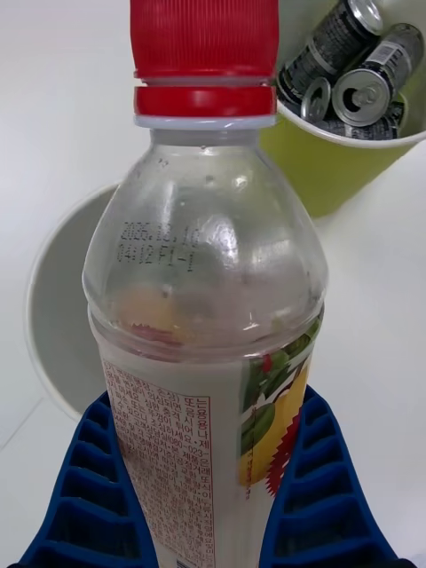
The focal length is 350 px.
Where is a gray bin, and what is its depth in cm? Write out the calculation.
Position in the image: (54, 311)
Edge pixels: (63, 399), (73, 213)
Apparent span = sqrt((73 - 63)^2 + (399 - 213)^2) = 186 px
Actual span: about 13.8 cm
Depth = focal length * actual span / apparent span = 350 * 13.8 / 186 = 26.0 cm
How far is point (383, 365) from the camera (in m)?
0.463
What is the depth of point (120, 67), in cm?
54.2
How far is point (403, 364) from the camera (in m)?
0.463
